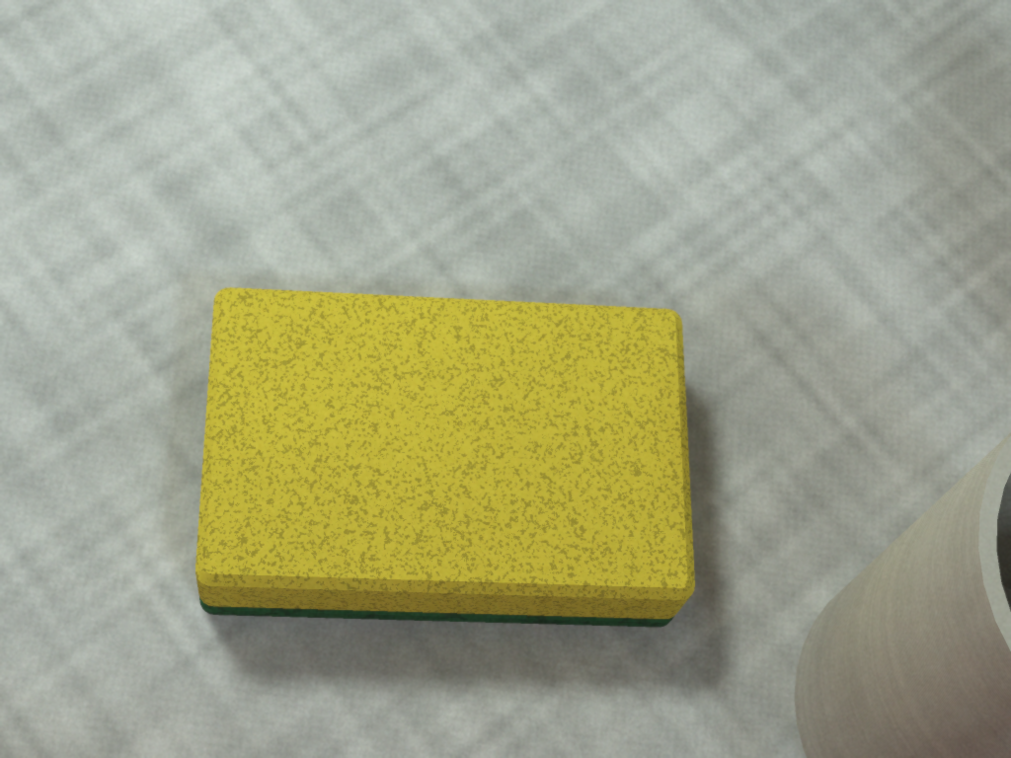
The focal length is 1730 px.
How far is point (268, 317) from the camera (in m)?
0.373
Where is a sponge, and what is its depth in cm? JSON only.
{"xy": [444, 461], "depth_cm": 36.5}
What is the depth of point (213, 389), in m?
0.365
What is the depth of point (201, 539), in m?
0.353
